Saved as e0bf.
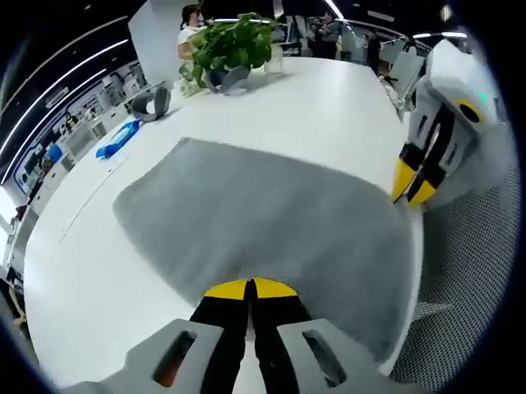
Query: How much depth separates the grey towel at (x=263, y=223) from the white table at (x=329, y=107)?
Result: 15.9 cm
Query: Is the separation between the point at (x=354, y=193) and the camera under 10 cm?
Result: no
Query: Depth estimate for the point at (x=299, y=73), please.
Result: 58.9 cm
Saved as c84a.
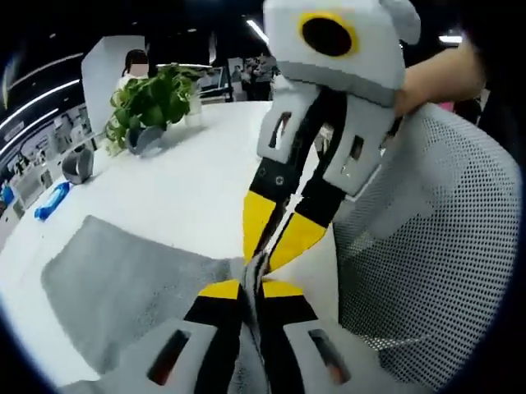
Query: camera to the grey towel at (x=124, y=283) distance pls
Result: 13.5 cm
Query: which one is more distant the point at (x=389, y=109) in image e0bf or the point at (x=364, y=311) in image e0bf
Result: the point at (x=389, y=109) in image e0bf
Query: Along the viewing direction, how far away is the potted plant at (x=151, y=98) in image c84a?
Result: 40.9 cm
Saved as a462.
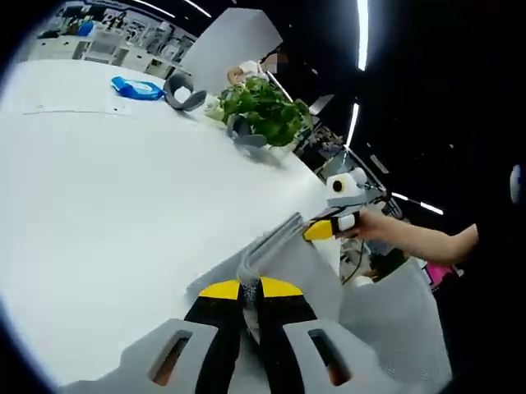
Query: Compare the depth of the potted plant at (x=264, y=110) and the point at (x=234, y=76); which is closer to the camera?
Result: the potted plant at (x=264, y=110)
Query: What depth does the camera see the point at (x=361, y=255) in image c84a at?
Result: 15.0 cm
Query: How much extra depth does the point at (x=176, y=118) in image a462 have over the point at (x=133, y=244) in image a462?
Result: 28.9 cm
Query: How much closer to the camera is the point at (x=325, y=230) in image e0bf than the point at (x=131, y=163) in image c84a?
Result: 26.4 cm
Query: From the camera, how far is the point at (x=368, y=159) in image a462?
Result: 424.7 cm
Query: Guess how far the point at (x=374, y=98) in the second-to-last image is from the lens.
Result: 6.9 cm
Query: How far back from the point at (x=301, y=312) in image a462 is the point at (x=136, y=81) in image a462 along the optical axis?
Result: 28.3 cm
